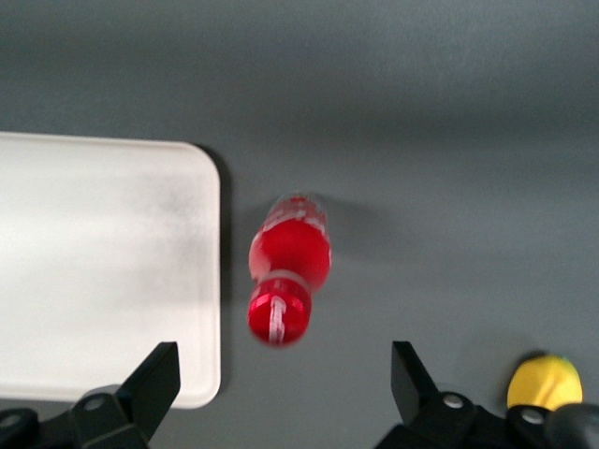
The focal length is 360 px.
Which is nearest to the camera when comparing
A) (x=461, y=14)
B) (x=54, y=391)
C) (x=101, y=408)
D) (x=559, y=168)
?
(x=101, y=408)

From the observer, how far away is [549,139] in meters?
0.306

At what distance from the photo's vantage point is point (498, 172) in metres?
0.313

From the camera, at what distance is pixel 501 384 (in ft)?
1.193

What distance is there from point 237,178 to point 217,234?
5.3 cm

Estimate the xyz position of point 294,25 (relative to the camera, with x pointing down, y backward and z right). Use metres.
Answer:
(-0.159, -0.286, -0.008)

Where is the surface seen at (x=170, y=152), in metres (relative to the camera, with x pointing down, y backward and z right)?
(-0.062, -0.309, -0.114)

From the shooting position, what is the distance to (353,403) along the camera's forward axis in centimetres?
37.0

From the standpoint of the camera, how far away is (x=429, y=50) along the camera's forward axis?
28.9cm

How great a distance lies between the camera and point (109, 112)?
303 mm

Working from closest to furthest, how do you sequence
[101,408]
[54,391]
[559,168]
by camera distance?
[101,408] → [559,168] → [54,391]

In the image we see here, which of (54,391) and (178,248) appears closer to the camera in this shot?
(178,248)

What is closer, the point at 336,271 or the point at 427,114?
the point at 427,114

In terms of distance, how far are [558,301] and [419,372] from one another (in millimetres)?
310

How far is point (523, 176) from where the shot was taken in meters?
0.313

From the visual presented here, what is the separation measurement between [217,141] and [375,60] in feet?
0.483

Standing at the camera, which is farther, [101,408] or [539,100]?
[539,100]

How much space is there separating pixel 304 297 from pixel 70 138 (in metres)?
0.275

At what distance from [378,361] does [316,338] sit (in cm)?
6.7

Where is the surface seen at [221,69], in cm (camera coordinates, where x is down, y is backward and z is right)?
(-12.8, -29.5, -6.8)

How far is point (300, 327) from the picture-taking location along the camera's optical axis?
0.148m

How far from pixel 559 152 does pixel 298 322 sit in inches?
11.55

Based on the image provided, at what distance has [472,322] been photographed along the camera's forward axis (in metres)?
0.347
